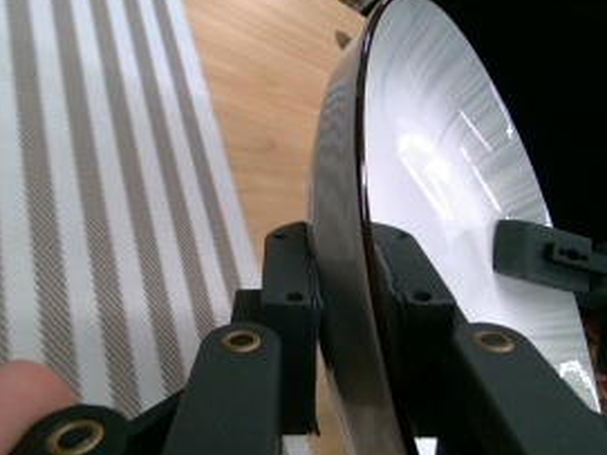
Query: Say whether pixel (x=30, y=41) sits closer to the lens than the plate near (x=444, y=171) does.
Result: nope
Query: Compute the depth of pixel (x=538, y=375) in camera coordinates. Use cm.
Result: around 6.3 cm
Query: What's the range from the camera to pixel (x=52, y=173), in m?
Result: around 0.209 m
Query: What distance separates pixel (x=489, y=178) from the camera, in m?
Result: around 0.211 m
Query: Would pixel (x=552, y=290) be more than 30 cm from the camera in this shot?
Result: nope
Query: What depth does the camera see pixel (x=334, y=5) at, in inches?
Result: around 21.8 in
